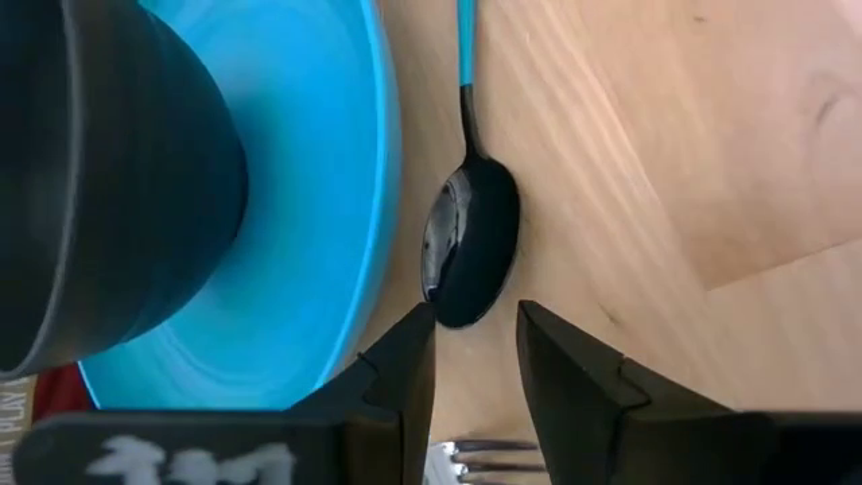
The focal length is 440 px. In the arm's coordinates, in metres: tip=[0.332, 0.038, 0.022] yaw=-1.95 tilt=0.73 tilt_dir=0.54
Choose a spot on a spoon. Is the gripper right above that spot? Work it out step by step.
Spoon: pixel (474, 220)
Going straight down, the gripper lands at: (524, 310)
Gap right in the image: about -0.006 m
Gap up in the image: about 0.027 m
Image right, in the arm's axes = (cos(yaw), sin(yaw)) = (cos(-1.95), sin(-1.95)) = (-0.370, -0.929)
Image up, in the arm's axes = (-sin(yaw), cos(yaw)) = (0.929, -0.370)
Move = gap right * image right + gap up * image up = -0.006 * (-0.370, -0.929) + 0.027 * (0.929, -0.370) = (0.027, -0.004) m
New position = tip + move = (0.332, 0.038) + (0.027, -0.004) = (0.359, 0.034) m
Distance to move = sqrt(0.027^2 + (-0.004)^2) = 0.027 m
Lined up (within 0.02 m)? 0.027 >= 0.02, so no
